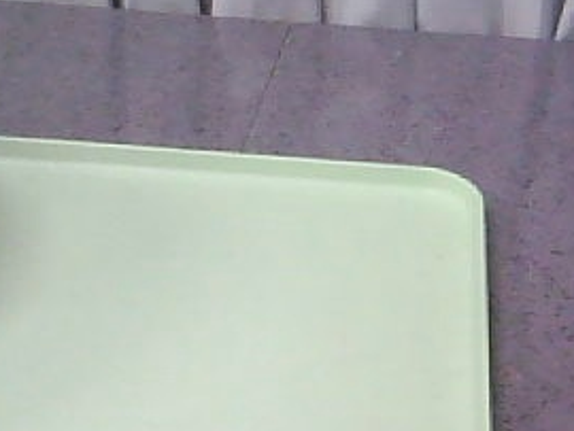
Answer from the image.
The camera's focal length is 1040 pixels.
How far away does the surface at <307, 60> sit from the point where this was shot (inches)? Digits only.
28.0
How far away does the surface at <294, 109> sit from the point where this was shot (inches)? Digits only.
25.6
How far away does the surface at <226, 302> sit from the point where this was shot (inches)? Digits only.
18.8
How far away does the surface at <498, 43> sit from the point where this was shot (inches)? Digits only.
29.1
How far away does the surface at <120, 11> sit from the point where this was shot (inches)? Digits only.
30.8
